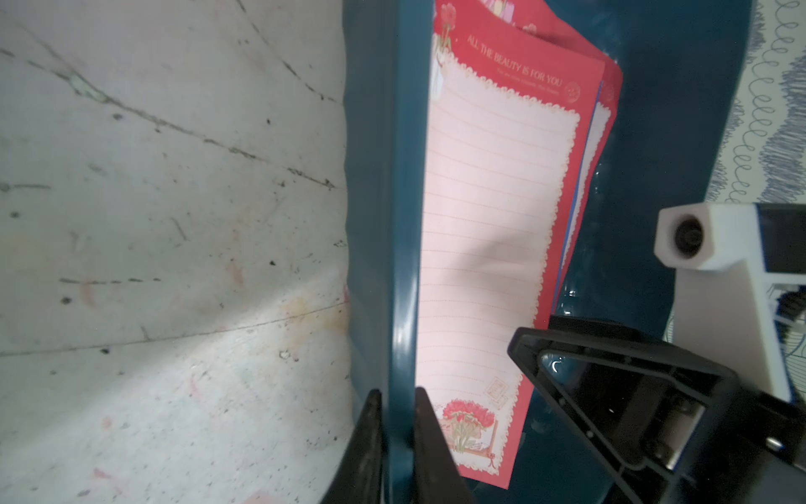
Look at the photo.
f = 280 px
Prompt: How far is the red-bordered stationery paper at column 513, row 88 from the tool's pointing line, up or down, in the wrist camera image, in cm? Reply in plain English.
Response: Viewed through the wrist-mounted camera, the red-bordered stationery paper at column 513, row 88 is displaced vertically from the gripper's boresight by 9.0 centimeters up.

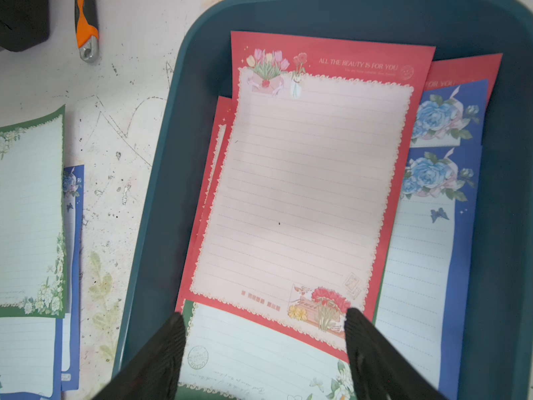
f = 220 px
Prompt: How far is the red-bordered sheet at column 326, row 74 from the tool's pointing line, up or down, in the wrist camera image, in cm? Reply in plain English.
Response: Viewed through the wrist-mounted camera, the red-bordered sheet at column 326, row 74 is displaced vertically from the gripper's boresight by 8.9 centimeters up.

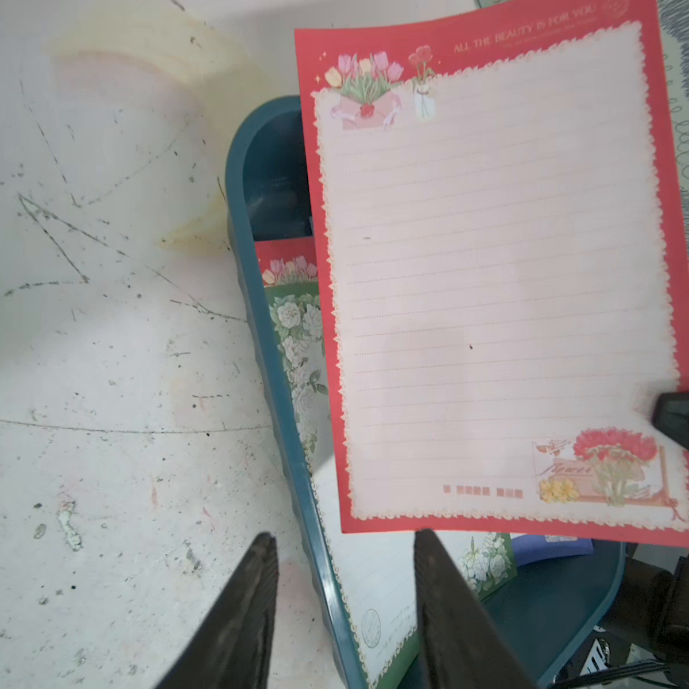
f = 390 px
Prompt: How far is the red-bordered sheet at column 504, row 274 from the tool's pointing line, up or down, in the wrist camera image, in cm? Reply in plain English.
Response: Viewed through the wrist-mounted camera, the red-bordered sheet is displaced vertically from the gripper's boresight by 2.8 centimeters up.

